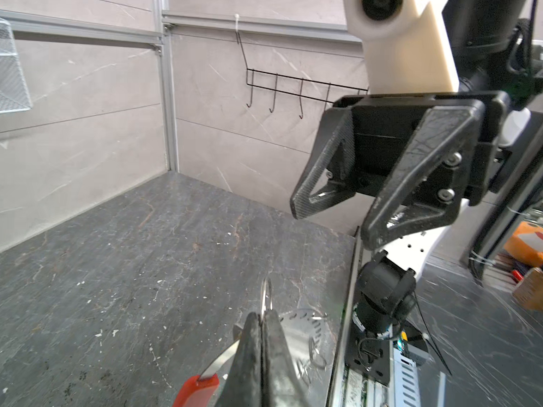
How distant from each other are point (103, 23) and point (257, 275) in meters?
0.711

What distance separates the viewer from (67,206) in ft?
2.044

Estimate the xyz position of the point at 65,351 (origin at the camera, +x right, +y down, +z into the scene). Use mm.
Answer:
(-325, 217, 371)

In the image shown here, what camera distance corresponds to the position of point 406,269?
15.35 inches

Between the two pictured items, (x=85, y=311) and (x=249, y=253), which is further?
(x=249, y=253)

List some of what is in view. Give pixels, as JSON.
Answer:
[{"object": "small silver ring", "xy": [267, 295]}]

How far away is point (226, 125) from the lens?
2.610 ft

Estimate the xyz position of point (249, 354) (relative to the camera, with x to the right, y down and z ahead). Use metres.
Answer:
(-0.007, 0.044, 0.076)

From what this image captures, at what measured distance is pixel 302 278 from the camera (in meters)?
0.560

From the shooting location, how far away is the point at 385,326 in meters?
0.442

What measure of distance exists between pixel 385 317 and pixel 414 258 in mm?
119

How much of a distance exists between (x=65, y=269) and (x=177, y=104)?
1.926ft

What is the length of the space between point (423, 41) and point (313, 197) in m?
0.099

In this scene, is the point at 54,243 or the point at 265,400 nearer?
the point at 265,400

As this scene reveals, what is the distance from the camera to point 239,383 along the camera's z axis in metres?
0.067

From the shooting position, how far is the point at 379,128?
159 millimetres

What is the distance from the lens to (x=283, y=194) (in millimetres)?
822

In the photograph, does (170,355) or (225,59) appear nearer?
(170,355)
